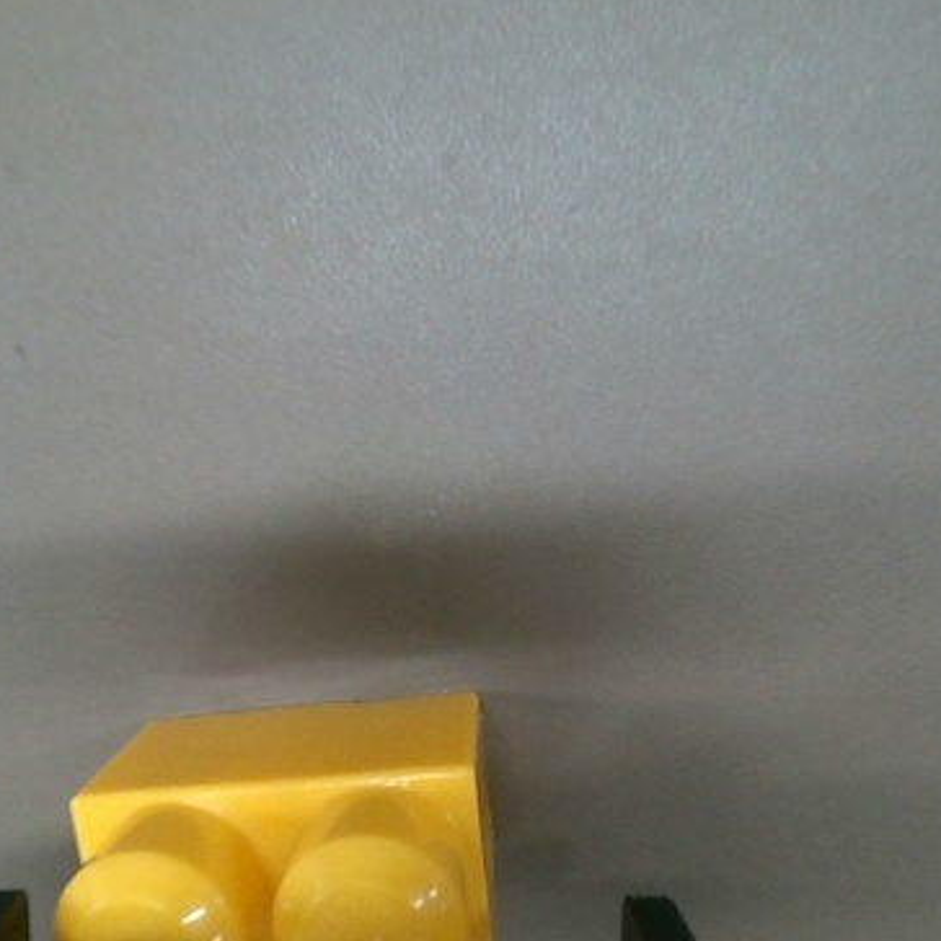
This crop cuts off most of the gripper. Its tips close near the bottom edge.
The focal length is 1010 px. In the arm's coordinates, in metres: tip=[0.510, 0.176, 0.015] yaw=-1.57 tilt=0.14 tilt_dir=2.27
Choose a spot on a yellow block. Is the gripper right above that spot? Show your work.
Yellow block: at (296, 851)
Where the gripper would land: (349, 854)
Gap right in the image ≈ 0.000 m
Gap up in the image ≈ 0.024 m
Image right, in the arm's axes = (cos(yaw), sin(yaw)) = (cos(-1.57), sin(-1.57)) = (0.001, -1.000)
Image up, in the arm's axes = (-sin(yaw), cos(yaw)) = (1.000, 0.001)
Move = gap right × image right + gap up × image up = 0.000 × (0.001, -1.000) + 0.024 × (1.000, 0.001) = (0.024, 0.000) m
Goal = tip + move = (0.510, 0.176) + (0.024, 0.000) = (0.534, 0.176) m
Length of the move = √(0.024² + 0.000²) = 0.024 m
Lined up (within 0.02 m)? 0.024 ≥ 0.02, so no
